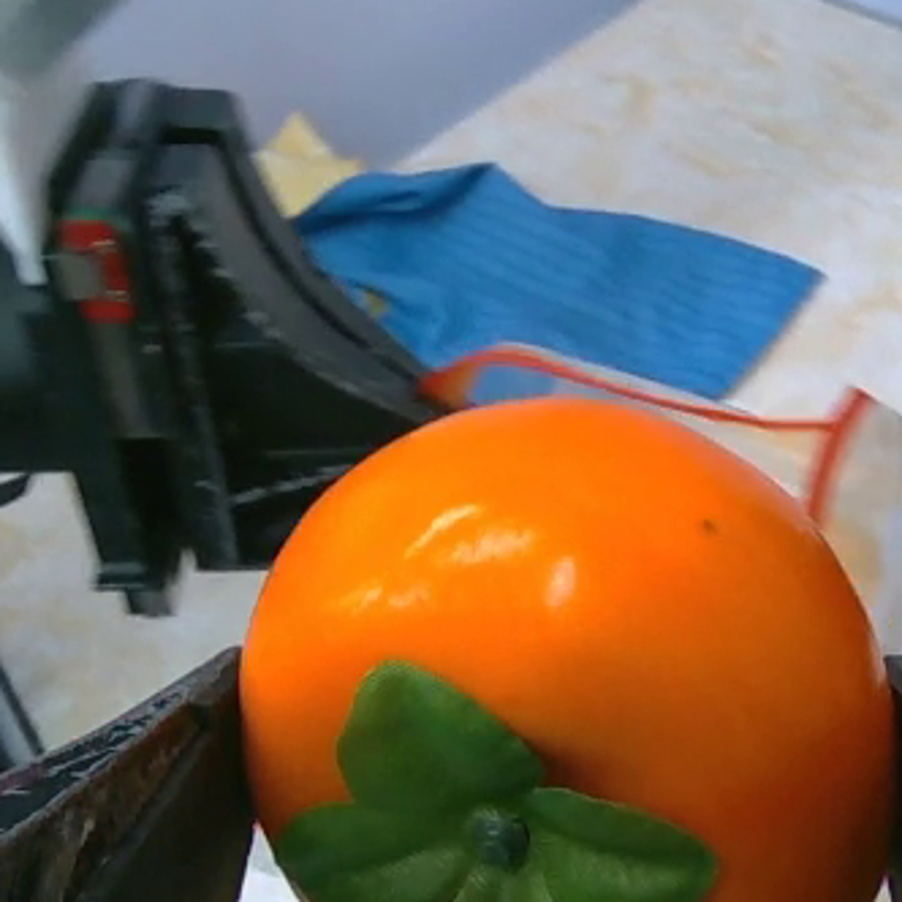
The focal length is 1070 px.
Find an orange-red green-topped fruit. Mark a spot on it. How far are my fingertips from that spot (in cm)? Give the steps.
Where the fingertips would meet: at (579, 672), depth: about 14.9 cm
Orange-red green-topped fruit: at (566, 694), depth: about 10.3 cm
Ahead = object depth - fingertip depth = 10.3 - 14.9 = -4.6 cm
Right of the fingertips: about 0.0 cm
Down from the fingertips: about -0.4 cm
Total distance = sqrt(ahead^2 + right^2 + down^2) = sqrt((-4.6)^2 + 0.0^2 + (-0.4)^2) = 4.6 cm
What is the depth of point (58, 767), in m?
0.10
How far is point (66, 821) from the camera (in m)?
0.09
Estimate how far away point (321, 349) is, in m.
0.23
